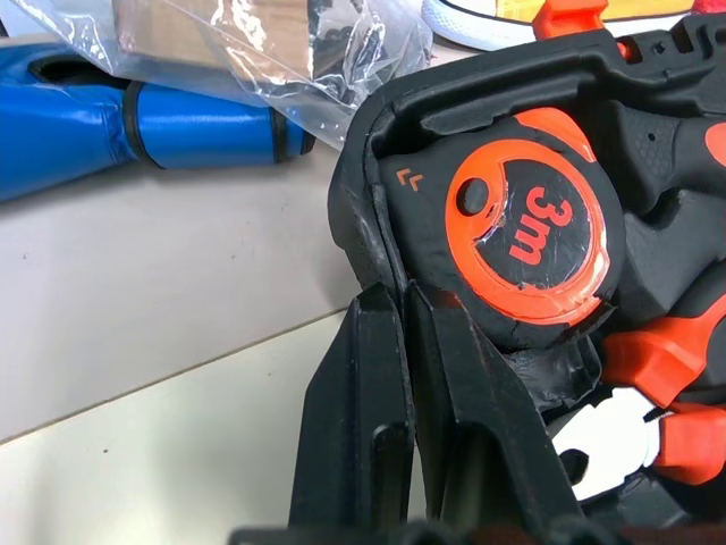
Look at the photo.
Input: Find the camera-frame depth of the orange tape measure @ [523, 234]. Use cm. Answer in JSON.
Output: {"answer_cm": 10.4}
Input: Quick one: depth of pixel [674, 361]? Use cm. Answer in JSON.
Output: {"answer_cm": 10.9}
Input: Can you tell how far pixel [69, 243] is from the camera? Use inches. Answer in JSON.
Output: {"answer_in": 7.3}
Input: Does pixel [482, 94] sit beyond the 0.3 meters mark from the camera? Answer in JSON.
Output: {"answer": false}
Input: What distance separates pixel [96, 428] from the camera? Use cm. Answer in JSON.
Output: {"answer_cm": 13.6}
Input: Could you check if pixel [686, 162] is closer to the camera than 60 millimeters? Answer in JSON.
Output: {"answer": false}
